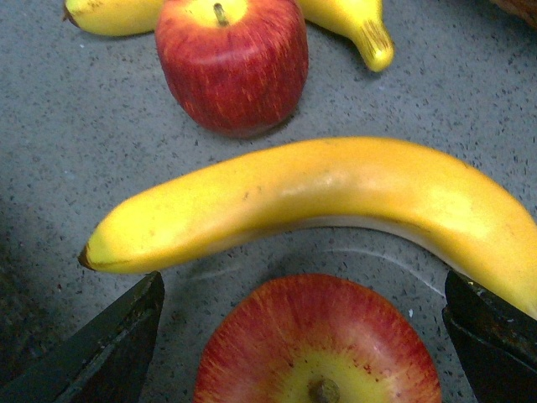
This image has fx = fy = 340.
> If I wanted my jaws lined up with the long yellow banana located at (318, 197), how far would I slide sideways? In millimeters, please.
Approximately 11mm right.
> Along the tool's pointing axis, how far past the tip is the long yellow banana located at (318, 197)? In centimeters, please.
Still 3.7cm.
